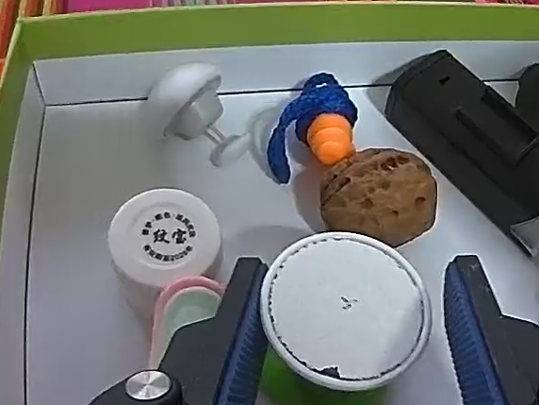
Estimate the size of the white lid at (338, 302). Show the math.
Real size ≈ 3.1 cm
Endpoints: (288, 248), (402, 372)
Size in pixels = √((402 − 288)² + (372 − 248)²) = 168 px
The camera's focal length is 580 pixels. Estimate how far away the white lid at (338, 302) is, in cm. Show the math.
Depth = focal length × real size / size in pixels = 580 × 3.1 / 168 = 10.7 cm
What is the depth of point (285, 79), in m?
0.179
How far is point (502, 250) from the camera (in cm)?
16.2
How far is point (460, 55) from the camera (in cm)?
19.2
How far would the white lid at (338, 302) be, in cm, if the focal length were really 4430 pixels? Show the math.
Depth = focal length × real size / size in pixels = 4430 × 3.1 / 168 = 81.7 cm
